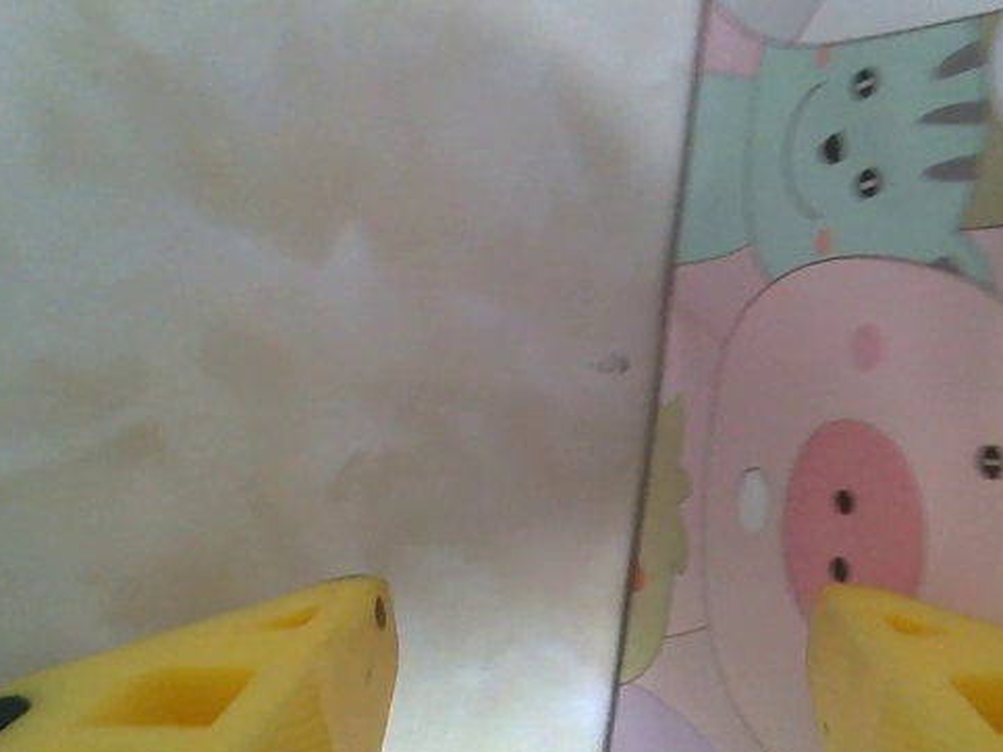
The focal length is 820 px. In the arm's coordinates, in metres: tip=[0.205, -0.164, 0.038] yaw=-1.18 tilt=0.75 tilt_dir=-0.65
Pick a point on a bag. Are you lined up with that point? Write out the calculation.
Bag: at (923, 443)
Spot straight below the gripper: (490, 554)
Error right in the image: about 0.030 m
Error up in the image: about 0.020 m
Image right, in the arm's axes = (cos(yaw), sin(yaw)) = (cos(-1.18), sin(-1.18)) = (0.381, -0.925)
Image up, in the arm's axes = (-sin(yaw), cos(yaw)) = (0.925, 0.381)
Move = error right * image right + error up * image up = 0.030 * (0.381, -0.925) + 0.020 * (0.925, 0.381) = (0.030, -0.020) m
Target = tip + move = (0.205, -0.164) + (0.030, -0.020) = (0.235, -0.184) m
Length of the move = sqrt(0.030^2 + (-0.020)^2) = 0.036 m
Lined up (within 0.02 m)? 0.036 >= 0.02, so no
